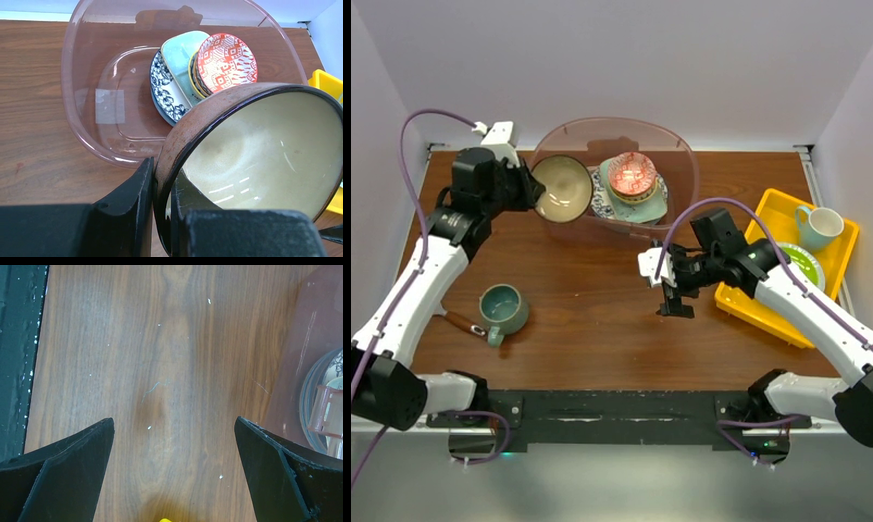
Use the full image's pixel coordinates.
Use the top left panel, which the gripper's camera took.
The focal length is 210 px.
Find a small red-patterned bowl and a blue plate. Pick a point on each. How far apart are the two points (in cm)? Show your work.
Small red-patterned bowl: pixel (227, 61), depth ≈ 39.7 cm
Blue plate: pixel (161, 86), depth ≈ 41.5 cm
Gap across the image ≈ 13.5 cm
Depth gap = 41.5 - 39.7 = 1.8 cm
Distance = √(gap across the image² + depth gap²) = √(13.5² + 1.8²) = 13.6 cm
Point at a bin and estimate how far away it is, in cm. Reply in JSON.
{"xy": [91, 70], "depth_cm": 42.9}
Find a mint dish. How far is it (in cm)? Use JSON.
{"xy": [179, 59], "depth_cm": 43.0}
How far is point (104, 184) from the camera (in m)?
0.379
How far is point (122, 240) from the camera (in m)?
0.054
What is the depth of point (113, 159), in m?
0.244
